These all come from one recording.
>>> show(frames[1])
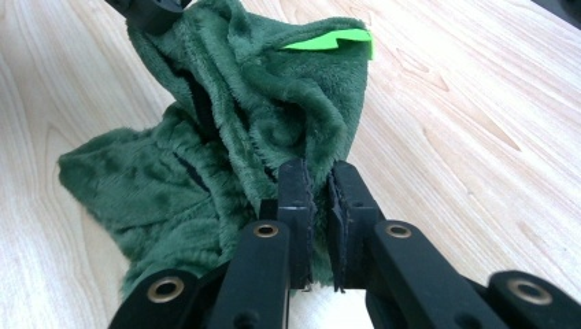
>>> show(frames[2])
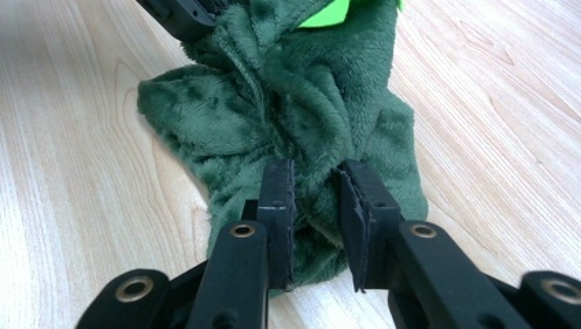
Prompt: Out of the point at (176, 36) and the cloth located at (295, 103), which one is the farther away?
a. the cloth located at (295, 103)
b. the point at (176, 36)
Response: b

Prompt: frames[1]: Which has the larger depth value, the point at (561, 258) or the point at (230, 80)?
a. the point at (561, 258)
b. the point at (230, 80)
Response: a

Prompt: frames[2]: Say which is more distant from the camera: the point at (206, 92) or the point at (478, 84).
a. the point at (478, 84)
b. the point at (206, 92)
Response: a

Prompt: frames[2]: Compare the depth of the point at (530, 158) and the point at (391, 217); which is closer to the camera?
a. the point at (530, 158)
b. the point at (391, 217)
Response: b

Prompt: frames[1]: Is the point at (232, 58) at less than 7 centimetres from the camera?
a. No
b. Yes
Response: a

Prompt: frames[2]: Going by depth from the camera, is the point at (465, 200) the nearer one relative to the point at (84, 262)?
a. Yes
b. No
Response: b

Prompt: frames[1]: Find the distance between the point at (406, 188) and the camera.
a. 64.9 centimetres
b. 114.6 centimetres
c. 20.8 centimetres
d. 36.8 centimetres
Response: c

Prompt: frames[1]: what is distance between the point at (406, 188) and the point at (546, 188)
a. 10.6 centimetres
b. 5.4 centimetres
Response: a

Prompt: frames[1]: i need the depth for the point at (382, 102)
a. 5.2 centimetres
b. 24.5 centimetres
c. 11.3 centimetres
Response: b

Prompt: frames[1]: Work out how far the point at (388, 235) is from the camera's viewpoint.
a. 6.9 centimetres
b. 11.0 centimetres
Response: a

